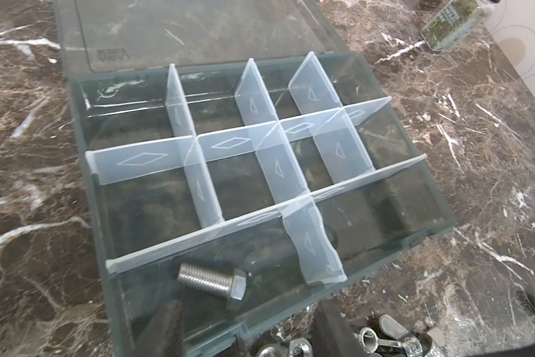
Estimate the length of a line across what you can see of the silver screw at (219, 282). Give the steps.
Physical size ≈ 5.0 cm
Opposite edges: (177, 277), (245, 286)
Size in pixels = √((245 − 177)² + (286 − 277)²) = 69 px
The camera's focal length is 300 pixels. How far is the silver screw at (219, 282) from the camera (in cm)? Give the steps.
Distance from the camera = focal length × physical size / size in pixels = 300 × 5.0 / 69 = 21.7 cm
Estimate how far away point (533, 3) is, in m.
0.58
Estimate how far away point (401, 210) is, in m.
0.32
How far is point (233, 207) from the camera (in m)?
0.27
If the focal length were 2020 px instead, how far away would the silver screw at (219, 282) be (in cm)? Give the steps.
Distance from the camera = focal length × physical size / size in pixels = 2020 × 5.0 / 69 = 146.4 cm
